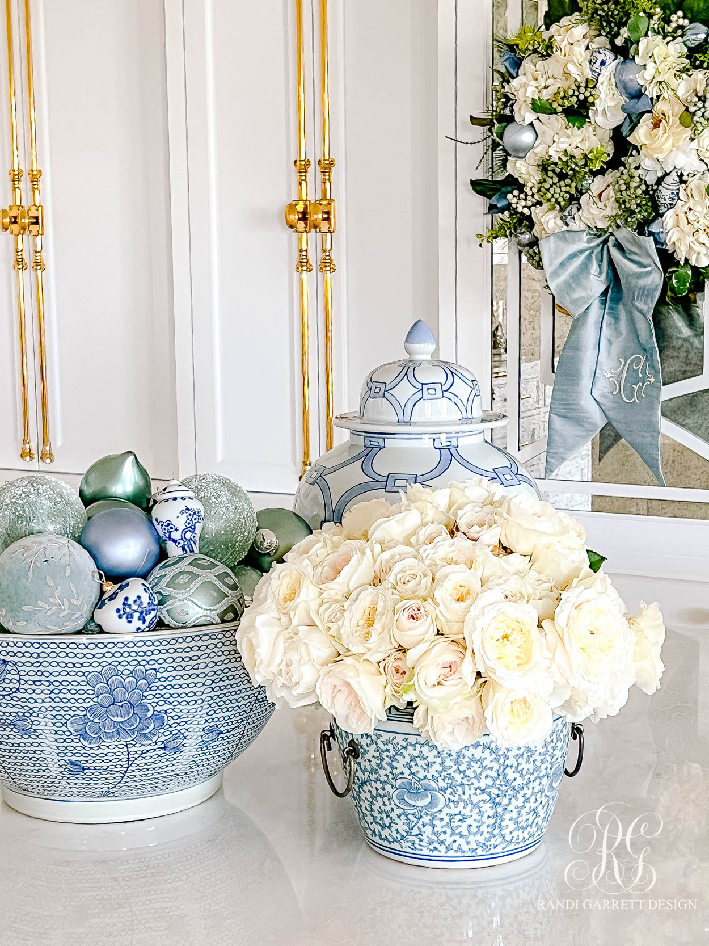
Measured across, the sage green ornament located at (195, 591) comes to 0.3 feet.
The longest visible dimension of the ginger jar lid located at (420, 394) is 0.6 feet.
Physically, the white rose bouquet located at (452, 619) is about 1.1 feet in length.
